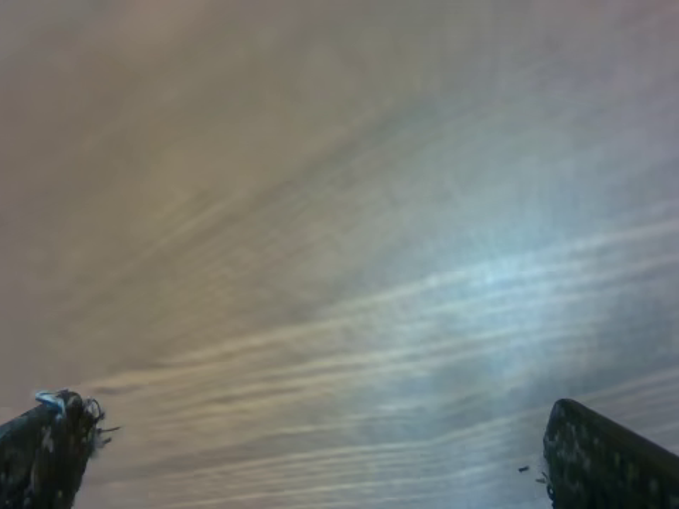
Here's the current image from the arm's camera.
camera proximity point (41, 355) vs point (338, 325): point (338, 325)
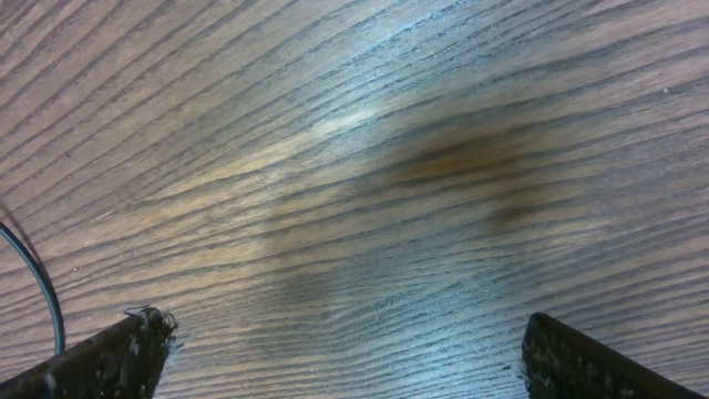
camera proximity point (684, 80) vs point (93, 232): point (684, 80)
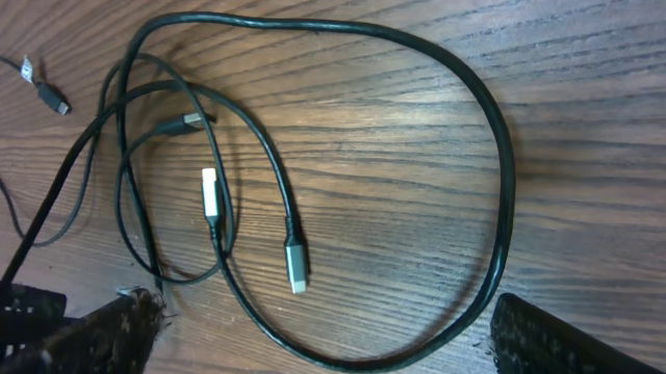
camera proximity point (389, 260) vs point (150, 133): point (389, 260)
